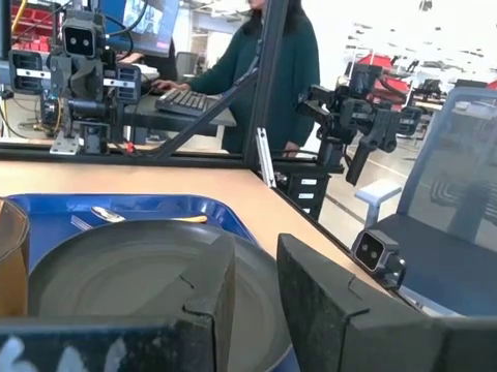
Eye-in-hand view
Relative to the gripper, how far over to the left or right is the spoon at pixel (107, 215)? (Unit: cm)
From here, 18.3 cm left.

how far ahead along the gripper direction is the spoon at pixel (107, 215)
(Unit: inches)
About 13.4 in.

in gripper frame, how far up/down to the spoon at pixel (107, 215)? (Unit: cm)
Move 14.4 cm down.

